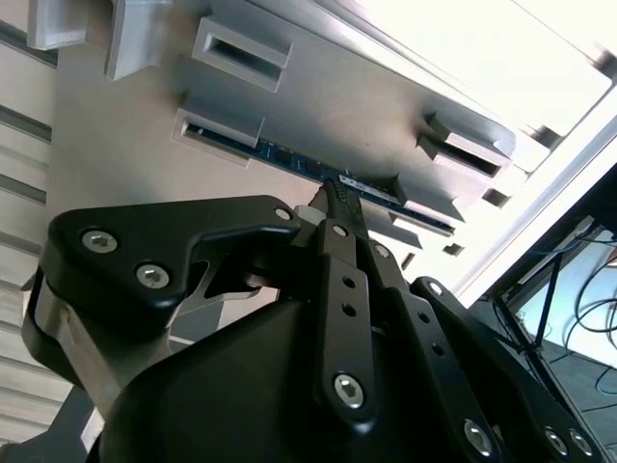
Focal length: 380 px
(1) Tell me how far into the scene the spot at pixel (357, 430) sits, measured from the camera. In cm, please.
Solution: 6.1
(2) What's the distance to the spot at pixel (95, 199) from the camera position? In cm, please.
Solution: 20.6
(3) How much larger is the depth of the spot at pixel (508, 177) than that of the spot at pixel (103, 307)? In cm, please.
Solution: 13.5
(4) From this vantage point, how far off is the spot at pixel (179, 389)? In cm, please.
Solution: 6.0
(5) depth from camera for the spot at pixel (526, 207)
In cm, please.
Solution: 21.9
